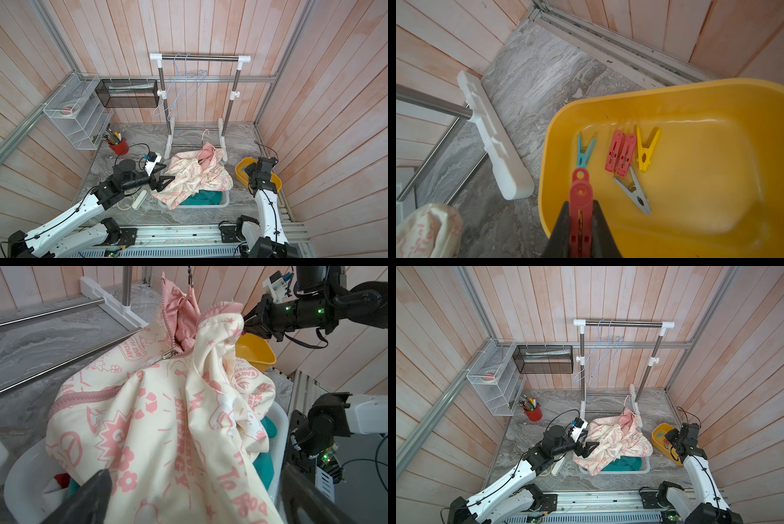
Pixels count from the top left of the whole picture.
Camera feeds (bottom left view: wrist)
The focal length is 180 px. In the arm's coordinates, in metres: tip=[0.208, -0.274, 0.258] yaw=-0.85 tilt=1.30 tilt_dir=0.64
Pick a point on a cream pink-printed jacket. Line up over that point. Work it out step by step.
Cream pink-printed jacket: at (165, 416)
Spot straight below the gripper: (178, 498)
Error right in the image ~ -0.016 m
Error up in the image ~ 0.054 m
Image right, in the arm's axes = (cos(yaw), sin(yaw)) = (cos(-0.85), sin(-0.85)) = (0.660, -0.751)
Image up, in the arm's axes = (-sin(yaw), cos(yaw)) = (0.751, 0.660)
Move = error right * image right + error up * image up = -0.016 * (0.660, -0.751) + 0.054 * (0.751, 0.660) = (0.030, 0.048) m
New position = tip + move = (0.208, -0.274) + (0.030, 0.048) = (0.238, -0.226) m
Distance to move = sqrt(0.030**2 + 0.048**2) = 0.057 m
Already lined up (within 0.02 m)? 0.057 >= 0.02, so no
